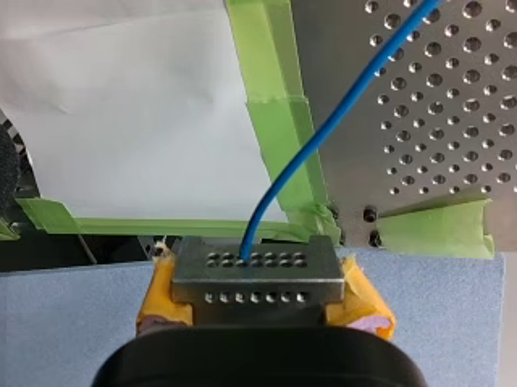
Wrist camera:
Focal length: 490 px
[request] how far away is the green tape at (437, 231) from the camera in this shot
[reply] It's 14.5 inches away.
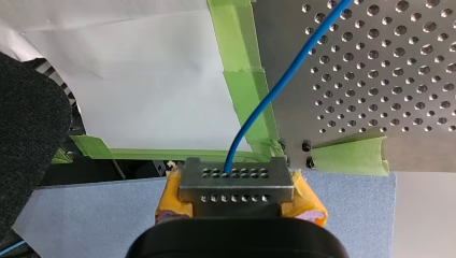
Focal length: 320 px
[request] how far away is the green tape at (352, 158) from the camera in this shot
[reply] It's 14.5 inches away.
